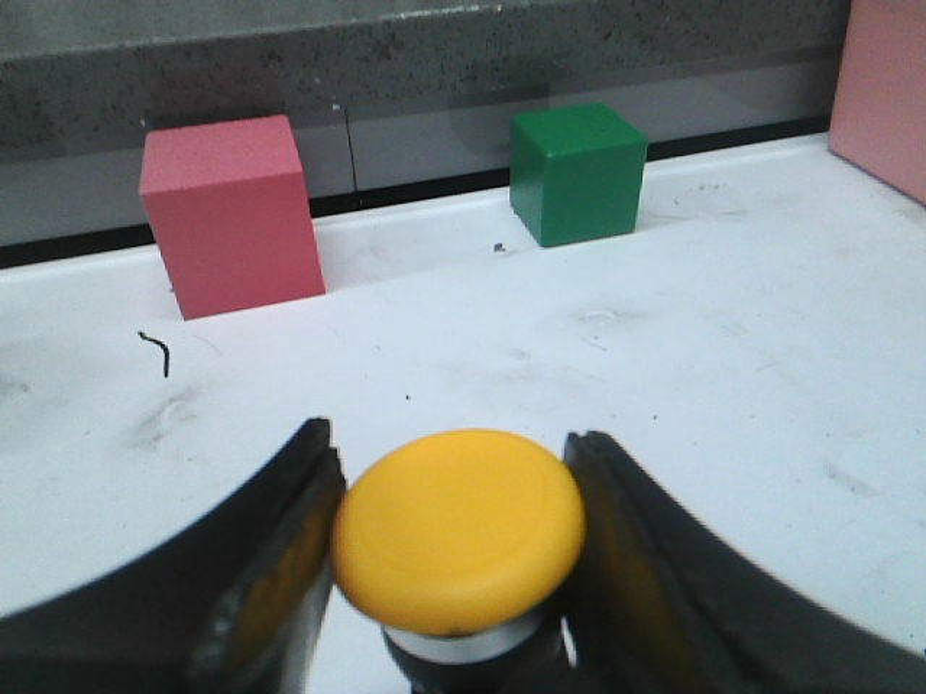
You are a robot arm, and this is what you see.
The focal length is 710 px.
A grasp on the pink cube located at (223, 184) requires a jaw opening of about 2 in.
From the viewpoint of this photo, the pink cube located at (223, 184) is 10 in away.
